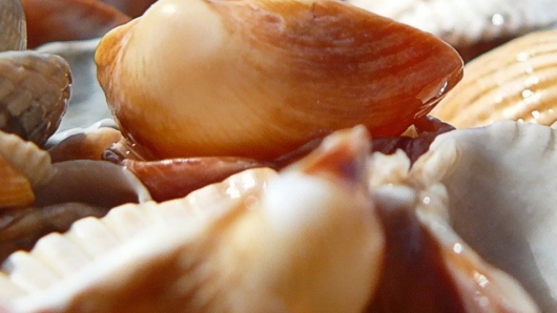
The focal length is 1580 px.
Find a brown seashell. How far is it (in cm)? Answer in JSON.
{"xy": [266, 72], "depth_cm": 12.2}
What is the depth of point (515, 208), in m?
0.119
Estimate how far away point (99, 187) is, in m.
0.123
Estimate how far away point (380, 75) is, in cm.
12.6
